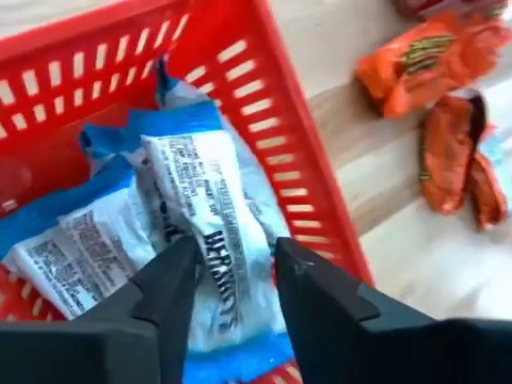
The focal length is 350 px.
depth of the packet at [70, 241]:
11 cm
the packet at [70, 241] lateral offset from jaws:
left by 5 cm
